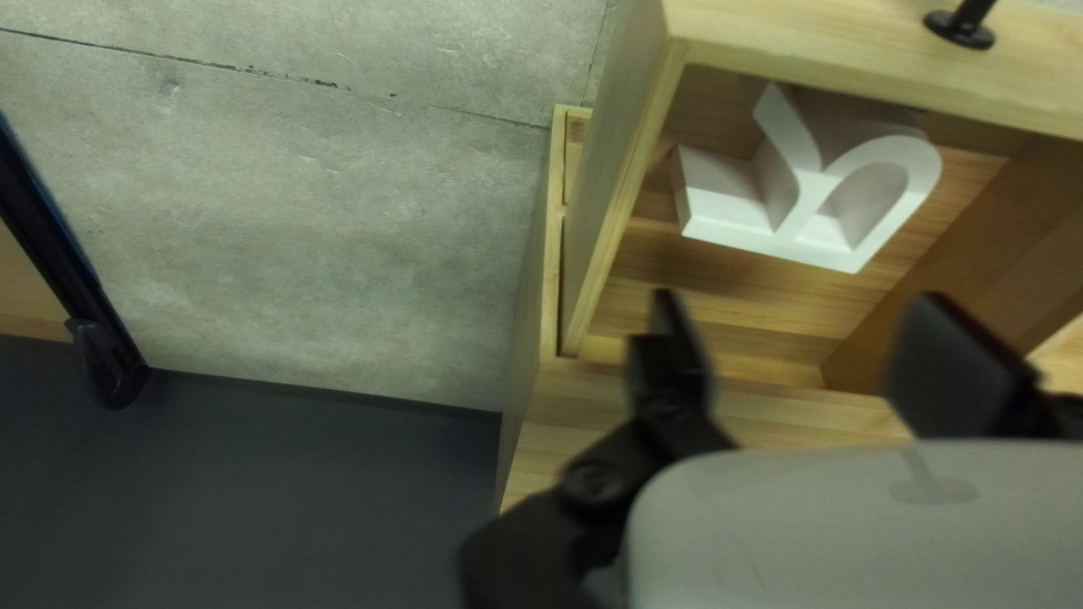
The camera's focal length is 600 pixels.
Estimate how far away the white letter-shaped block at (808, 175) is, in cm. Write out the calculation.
Actual size ≈ 7.8 cm
Endpoints: (677, 147), (924, 200)
Apparent size = √((924 − 677)² + (200 − 147)²) = 253 px
Distance = focal length × actual size ÷ apparent size = 600 × 7.8 ÷ 253 = 18.5 cm
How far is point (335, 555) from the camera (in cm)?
48.7
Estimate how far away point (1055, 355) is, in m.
0.246
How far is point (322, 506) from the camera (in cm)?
50.5
